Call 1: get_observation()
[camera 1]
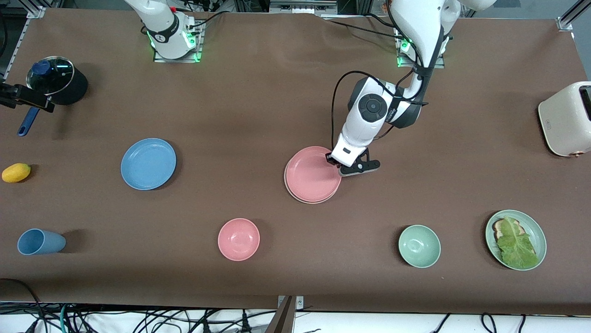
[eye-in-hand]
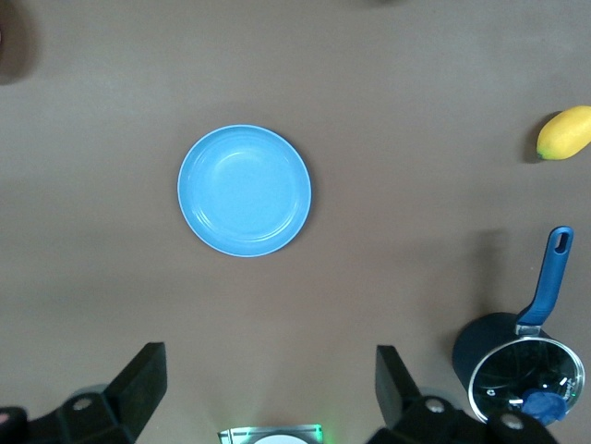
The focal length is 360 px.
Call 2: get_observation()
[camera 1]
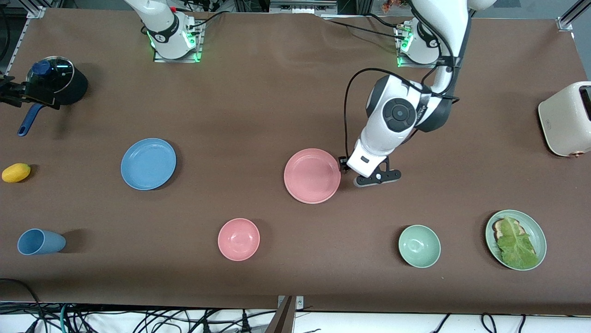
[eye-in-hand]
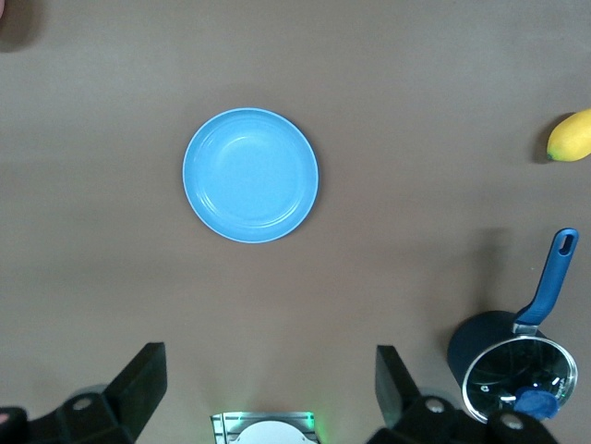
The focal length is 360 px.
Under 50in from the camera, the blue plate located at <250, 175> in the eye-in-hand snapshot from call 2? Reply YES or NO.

YES

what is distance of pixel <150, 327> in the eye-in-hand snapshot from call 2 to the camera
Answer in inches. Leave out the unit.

24.9

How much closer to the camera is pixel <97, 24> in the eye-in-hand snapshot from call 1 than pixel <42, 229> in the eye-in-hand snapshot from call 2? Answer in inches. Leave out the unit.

3.3

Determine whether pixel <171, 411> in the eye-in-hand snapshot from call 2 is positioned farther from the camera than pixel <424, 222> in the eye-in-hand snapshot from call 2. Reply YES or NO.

YES

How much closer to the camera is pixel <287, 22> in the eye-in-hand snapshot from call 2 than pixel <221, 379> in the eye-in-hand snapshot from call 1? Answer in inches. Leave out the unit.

6.6

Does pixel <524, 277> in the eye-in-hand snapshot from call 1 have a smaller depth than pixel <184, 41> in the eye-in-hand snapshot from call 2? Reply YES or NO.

NO

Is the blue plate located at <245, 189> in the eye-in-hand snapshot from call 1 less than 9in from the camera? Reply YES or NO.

NO

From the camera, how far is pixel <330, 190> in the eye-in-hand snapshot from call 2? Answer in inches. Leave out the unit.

21.8

